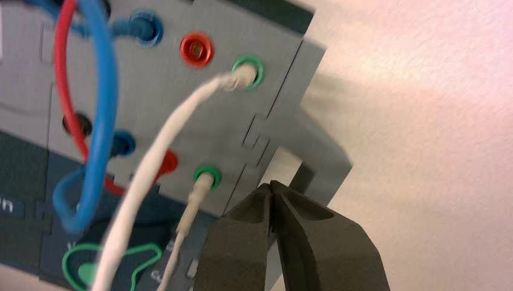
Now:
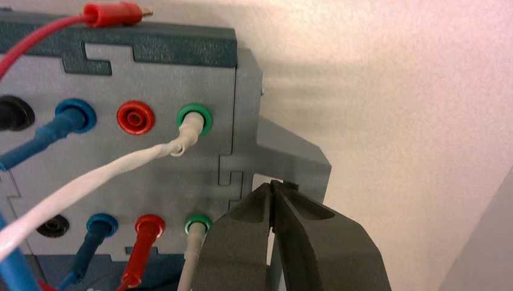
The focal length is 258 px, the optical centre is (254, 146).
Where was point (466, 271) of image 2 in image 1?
out of view
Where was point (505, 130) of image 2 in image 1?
out of view
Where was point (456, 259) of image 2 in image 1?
out of view
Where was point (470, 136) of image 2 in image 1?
out of view
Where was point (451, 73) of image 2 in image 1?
out of view
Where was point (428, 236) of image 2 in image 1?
out of view
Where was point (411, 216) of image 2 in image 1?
out of view
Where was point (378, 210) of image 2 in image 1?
out of view
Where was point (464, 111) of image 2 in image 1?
out of view
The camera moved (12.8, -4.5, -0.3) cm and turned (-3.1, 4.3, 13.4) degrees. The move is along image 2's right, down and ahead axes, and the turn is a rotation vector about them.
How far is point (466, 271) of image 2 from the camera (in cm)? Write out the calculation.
Match in image 1: out of view, so can't triangulate
Estimated depth ≈ 27.7 cm
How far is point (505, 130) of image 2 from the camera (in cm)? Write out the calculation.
Match in image 1: out of view, so can't triangulate
Estimated depth ≈ 21.2 cm
